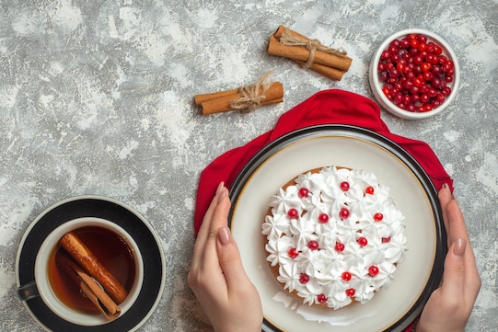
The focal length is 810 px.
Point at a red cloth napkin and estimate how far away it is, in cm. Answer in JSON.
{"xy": [291, 122], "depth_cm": 85.4}
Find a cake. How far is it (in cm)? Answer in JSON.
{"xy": [333, 237], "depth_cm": 78.3}
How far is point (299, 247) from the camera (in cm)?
78.8
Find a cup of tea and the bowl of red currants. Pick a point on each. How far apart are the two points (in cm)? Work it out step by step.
Cup of tea: pixel (72, 283), depth: about 81.4 cm
Bowl of red currants: pixel (414, 74), depth: about 86.3 cm
Gap in the image plane: about 42.0 cm
Depth gap = 86.3 - 81.4 = 4.9 cm
Total distance = sqrt(gap in the image plane^2 + depth gap^2) = sqrt(42.0^2 + 4.9^2) = 42.3 cm
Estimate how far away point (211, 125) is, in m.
0.86
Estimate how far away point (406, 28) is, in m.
0.88
